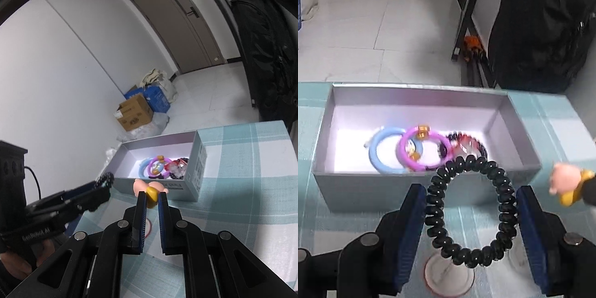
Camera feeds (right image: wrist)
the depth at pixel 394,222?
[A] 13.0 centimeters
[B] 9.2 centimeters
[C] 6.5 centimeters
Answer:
B
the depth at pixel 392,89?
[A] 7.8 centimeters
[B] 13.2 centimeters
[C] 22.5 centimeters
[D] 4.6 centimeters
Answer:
C
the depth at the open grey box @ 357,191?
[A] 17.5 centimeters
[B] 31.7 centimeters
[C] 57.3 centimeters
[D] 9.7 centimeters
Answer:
A
